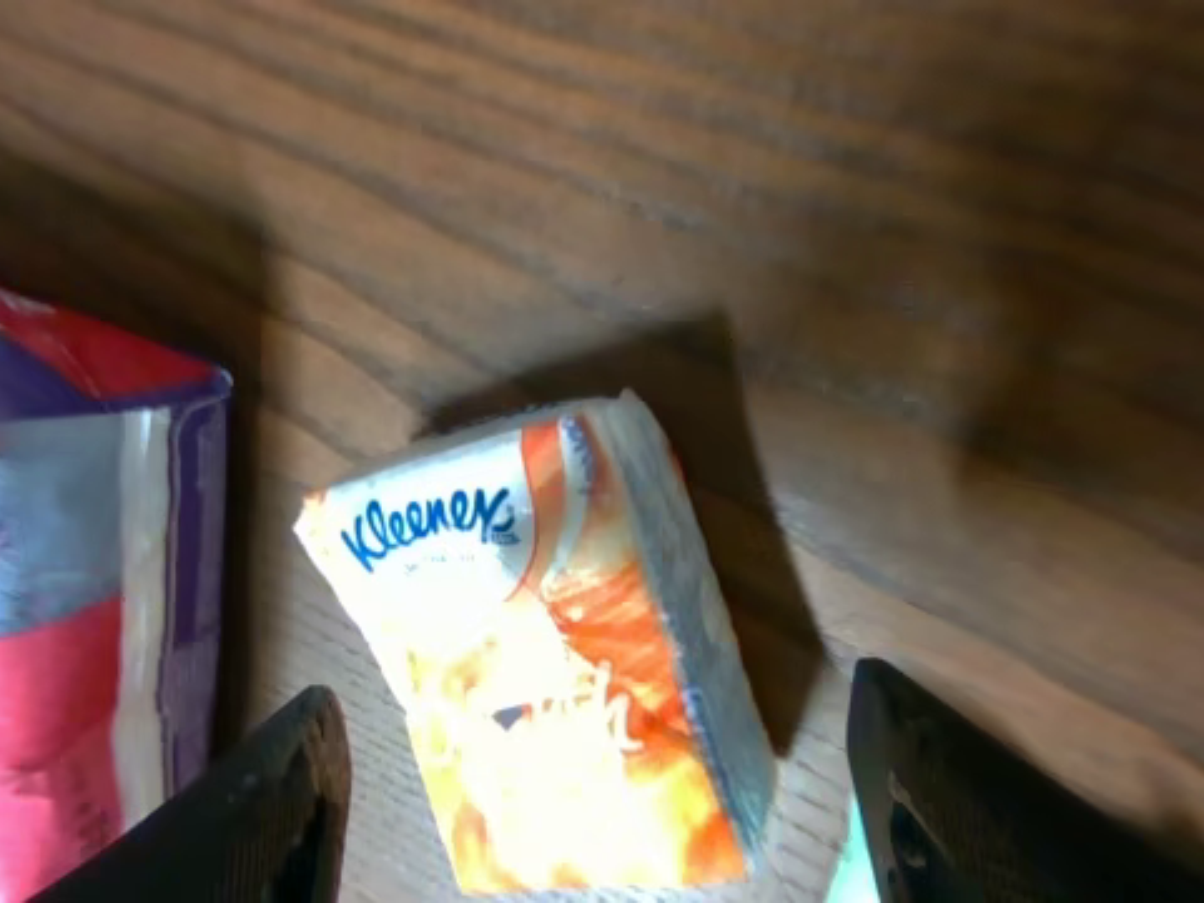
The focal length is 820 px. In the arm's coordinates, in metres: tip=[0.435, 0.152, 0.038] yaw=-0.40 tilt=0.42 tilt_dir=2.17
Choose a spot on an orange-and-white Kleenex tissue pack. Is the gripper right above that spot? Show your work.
Orange-and-white Kleenex tissue pack: pixel (507, 550)
Going straight down, the gripper lands at: (619, 679)
Offset right in the image ≈ -0.015 m
Offset up in the image ≈ 0.017 m
Image right, in the arm's axes = (cos(yaw), sin(yaw)) = (cos(-0.40), sin(-0.40)) = (0.921, -0.389)
Image up, in the arm's axes = (-sin(yaw), cos(yaw)) = (0.389, 0.921)
Move = offset right × image right + offset up × image up = -0.015 × (0.921, -0.389) + 0.017 × (0.389, 0.921) = (-0.007, 0.021) m
Target = tip + move = (0.435, 0.152) + (-0.007, 0.021) = (0.428, 0.173) m
Length of the move = √((-0.007)² + 0.021²) = 0.022 m
Lined up (within 0.02 m)? 0.022 ≥ 0.02, so no
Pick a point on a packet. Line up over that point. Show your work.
Packet: pixel (6, 435)
Going straight down, the gripper lands at: (619, 679)
Offset right in the image ≈ -0.091 m
Offset up in the image ≈ 0.030 m
Image right, in the arm's axes = (cos(yaw), sin(yaw)) = (cos(-0.40), sin(-0.40)) = (0.921, -0.389)
Image up, in the arm's axes = (-sin(yaw), cos(yaw)) = (0.389, 0.921)
Move = offset right × image right + offset up × image up = -0.091 × (0.921, -0.389) + 0.030 × (0.389, 0.921) = (-0.072, 0.063) m
Target = tip + move = (0.435, 0.152) + (-0.072, 0.063) = (0.363, 0.215) m
Length of the move = √((-0.072)² + 0.063²) = 0.096 m
Lined up before the move (within 0.02 m)? 0.096 ≥ 0.02, so no
